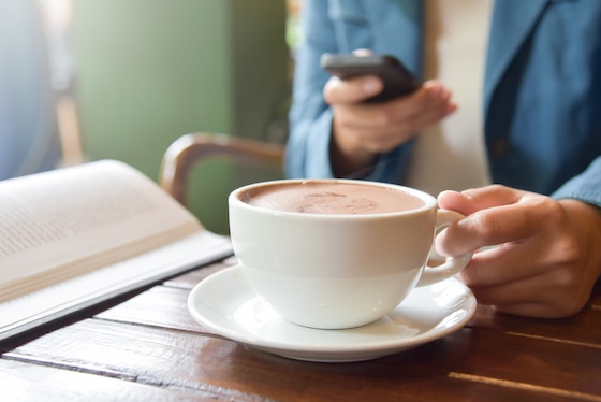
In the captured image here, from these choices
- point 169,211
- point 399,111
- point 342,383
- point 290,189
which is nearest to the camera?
point 342,383

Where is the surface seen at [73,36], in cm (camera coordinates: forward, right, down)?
(186, -67, -49)

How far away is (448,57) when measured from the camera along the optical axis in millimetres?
1067

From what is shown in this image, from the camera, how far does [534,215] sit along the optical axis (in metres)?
0.48

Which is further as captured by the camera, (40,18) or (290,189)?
(40,18)

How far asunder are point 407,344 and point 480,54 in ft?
2.54

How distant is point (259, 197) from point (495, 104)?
0.63 m

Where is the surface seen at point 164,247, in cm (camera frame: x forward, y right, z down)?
(66, -14, 5)

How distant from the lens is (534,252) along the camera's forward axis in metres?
0.49

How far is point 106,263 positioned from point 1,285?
0.11m

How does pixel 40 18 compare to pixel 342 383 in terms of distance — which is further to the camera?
pixel 40 18

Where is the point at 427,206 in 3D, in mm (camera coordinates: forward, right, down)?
(410, 83, 4)

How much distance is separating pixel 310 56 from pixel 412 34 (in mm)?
214

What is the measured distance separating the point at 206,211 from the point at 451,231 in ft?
4.68

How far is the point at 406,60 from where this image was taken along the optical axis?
1.06 metres

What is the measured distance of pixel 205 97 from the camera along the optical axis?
1.76 meters

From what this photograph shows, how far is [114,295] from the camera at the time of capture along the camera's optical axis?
0.53m

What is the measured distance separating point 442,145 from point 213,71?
0.86 metres

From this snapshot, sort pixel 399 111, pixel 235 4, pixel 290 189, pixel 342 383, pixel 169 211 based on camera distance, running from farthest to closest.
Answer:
1. pixel 235 4
2. pixel 399 111
3. pixel 169 211
4. pixel 290 189
5. pixel 342 383

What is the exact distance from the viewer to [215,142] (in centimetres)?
110

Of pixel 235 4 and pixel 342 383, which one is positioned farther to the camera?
pixel 235 4

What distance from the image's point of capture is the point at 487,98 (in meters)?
0.95

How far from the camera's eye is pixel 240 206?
1.35 feet
